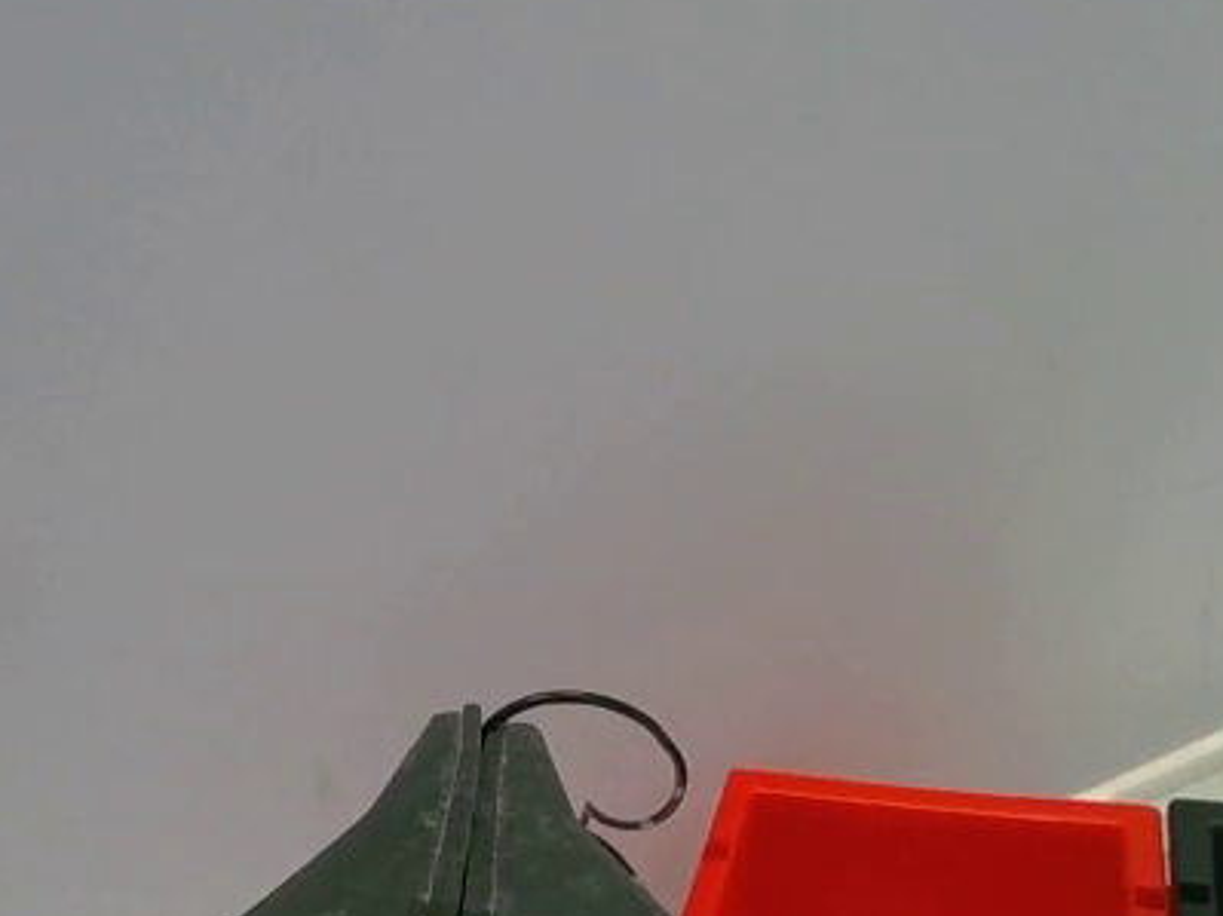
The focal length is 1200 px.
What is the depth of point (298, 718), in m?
0.323
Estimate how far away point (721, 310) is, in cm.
30.8
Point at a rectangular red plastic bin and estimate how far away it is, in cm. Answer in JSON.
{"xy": [816, 868], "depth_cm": 34.2}
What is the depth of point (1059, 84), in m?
0.309
